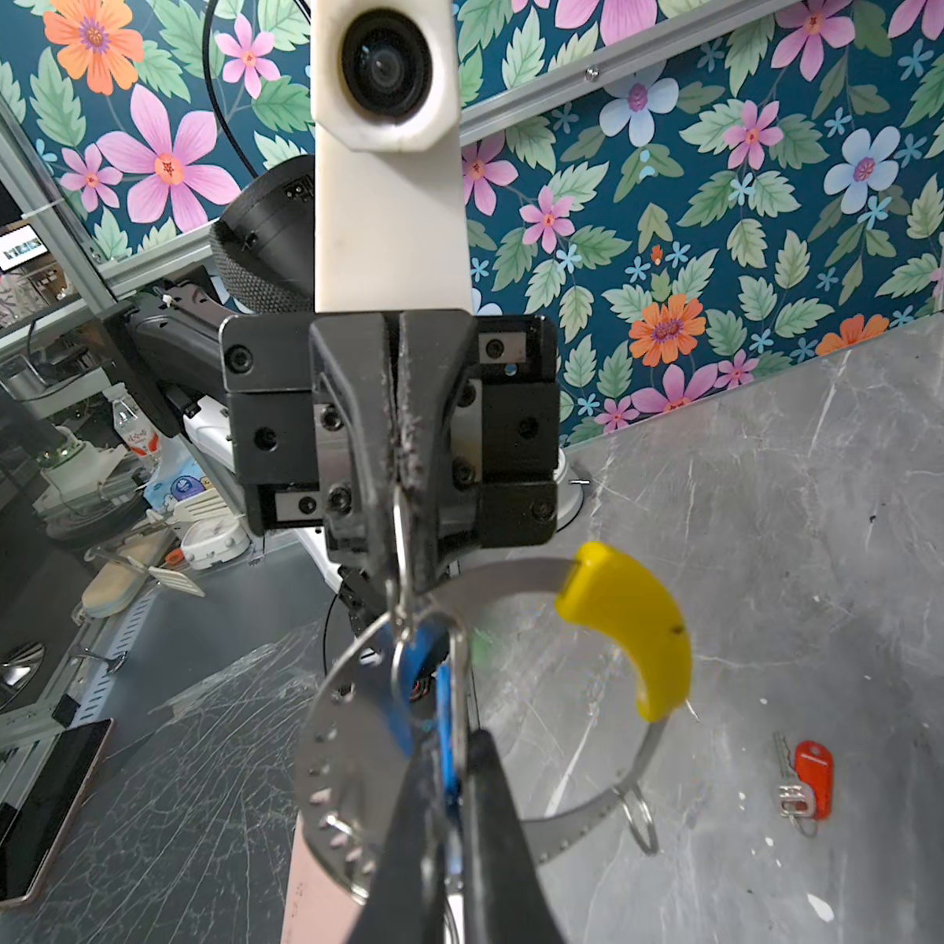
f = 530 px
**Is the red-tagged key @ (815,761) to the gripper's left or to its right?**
right

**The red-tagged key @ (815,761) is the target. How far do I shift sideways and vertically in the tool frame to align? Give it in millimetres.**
right 248, then down 247

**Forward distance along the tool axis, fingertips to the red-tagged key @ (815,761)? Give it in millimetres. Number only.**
169

